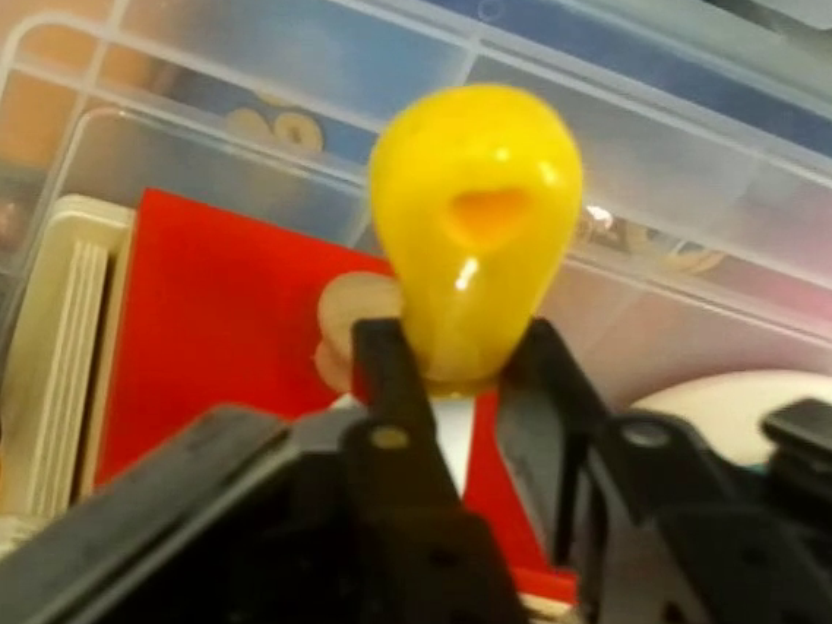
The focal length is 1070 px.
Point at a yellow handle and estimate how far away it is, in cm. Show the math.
Position in the image: (475, 165)
Endpoints: (390, 261), (579, 208)
Apparent size = √((579 - 390)² + (261 - 208)²) = 196 px
Actual size ≈ 2.9 cm
Distance from the camera = focal length × actual size / apparent size = 1070 × 2.9 / 196 = 15.8 cm
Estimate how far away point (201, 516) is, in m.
0.109
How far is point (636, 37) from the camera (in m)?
0.261
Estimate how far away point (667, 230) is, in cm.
29.9
